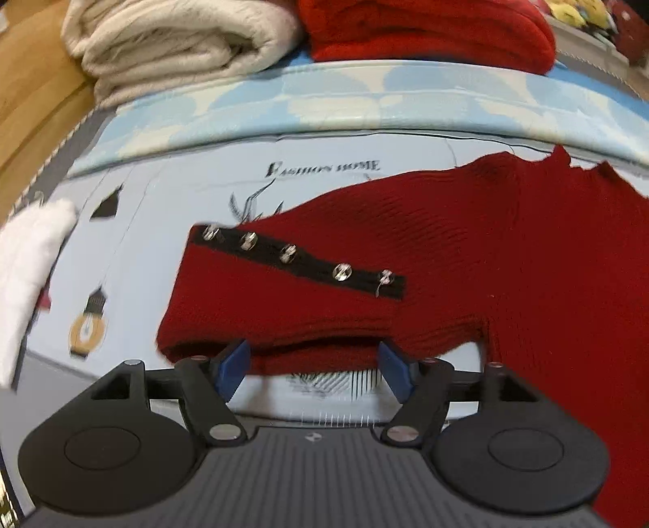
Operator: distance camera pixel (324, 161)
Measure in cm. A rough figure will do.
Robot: 33 centimeters
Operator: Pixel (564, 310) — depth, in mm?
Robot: 193 millimeters
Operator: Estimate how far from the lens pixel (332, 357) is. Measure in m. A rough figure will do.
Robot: 0.20 meters
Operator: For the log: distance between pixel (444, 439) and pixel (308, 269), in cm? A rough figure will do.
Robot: 17 centimeters
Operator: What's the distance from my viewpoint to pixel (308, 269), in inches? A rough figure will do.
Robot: 9 inches
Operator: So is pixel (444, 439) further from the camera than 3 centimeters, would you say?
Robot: yes
